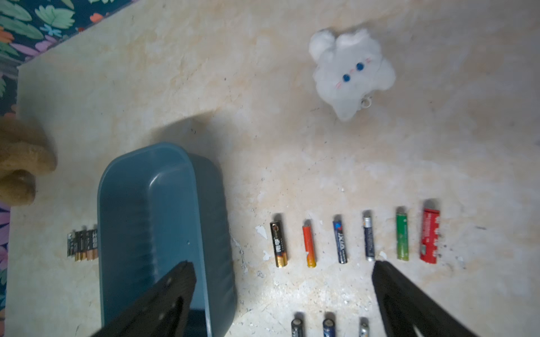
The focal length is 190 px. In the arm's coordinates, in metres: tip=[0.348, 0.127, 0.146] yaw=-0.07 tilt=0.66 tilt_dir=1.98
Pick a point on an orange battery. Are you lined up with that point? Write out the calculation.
Orange battery: pixel (308, 238)
Where the gripper would land if lowered vertically: (318, 225)
Error right in the image ≈ -0.011 m
Error up in the image ≈ -0.013 m
Image right, in the arm's axes = (cos(yaw), sin(yaw)) = (cos(-0.07), sin(-0.07)) = (0.998, -0.070)
Image up, in the arm's axes = (-sin(yaw), cos(yaw)) = (0.070, 0.998)
Move = error right · image right + error up · image up = -0.011 · (0.998, -0.070) + (-0.013) · (0.070, 0.998) = (-0.012, -0.012) m
New position = tip + move = (0.348, 0.127) + (-0.012, -0.012) = (0.336, 0.115) m
Length of the move = √((-0.012)² + (-0.012)²) = 0.017 m
Lined up (within 0.02 m)? 0.017 < 0.02, so yes
